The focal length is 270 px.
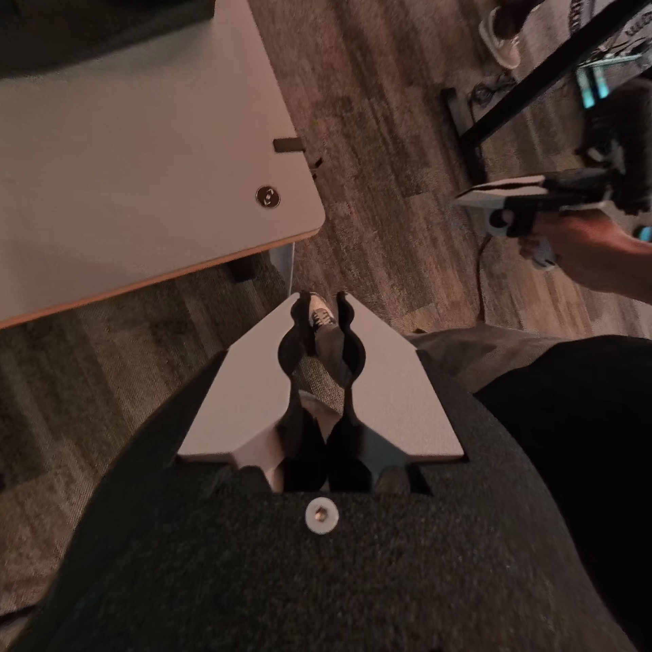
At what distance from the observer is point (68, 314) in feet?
2.905

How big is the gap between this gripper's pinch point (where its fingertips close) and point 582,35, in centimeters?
143.7

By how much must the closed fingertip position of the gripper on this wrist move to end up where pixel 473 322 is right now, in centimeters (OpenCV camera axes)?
(74.2, -0.5, 122.0)

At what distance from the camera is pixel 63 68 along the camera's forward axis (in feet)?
1.090

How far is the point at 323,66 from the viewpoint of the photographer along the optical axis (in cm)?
118.6

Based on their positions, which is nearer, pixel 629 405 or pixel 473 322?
pixel 629 405

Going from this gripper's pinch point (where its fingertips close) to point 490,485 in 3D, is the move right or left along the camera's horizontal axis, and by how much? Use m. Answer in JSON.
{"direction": "right", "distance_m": 0.035}

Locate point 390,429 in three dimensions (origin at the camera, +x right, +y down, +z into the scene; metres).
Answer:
(0.016, 0.026, 0.069)

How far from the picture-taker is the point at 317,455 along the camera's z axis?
126 mm

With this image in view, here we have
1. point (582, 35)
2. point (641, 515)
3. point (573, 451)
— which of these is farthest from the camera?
point (582, 35)

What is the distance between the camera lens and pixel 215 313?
1.016 metres

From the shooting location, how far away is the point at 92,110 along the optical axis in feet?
1.112

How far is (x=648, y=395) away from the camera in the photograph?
0.666 feet

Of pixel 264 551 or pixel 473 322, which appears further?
pixel 473 322

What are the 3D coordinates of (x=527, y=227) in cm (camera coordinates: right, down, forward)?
(25.3, -12.4, 34.4)

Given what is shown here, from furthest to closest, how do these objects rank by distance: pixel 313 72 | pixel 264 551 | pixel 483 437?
pixel 313 72 > pixel 483 437 > pixel 264 551

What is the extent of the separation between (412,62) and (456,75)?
26.2cm

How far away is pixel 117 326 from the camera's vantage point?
92.4cm

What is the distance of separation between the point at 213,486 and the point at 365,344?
6.2 centimetres

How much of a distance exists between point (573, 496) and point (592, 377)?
0.109 meters

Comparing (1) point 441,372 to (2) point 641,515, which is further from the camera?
(2) point 641,515

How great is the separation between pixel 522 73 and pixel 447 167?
0.840 metres

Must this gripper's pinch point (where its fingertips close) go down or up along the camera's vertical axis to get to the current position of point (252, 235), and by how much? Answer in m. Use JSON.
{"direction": "up", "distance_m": 0.113}

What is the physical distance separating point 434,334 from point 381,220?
0.922m

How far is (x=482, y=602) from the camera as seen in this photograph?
0.040 meters

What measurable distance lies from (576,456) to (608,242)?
25.2 centimetres

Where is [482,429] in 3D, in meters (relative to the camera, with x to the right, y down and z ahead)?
(0.040, 0.026, 0.070)
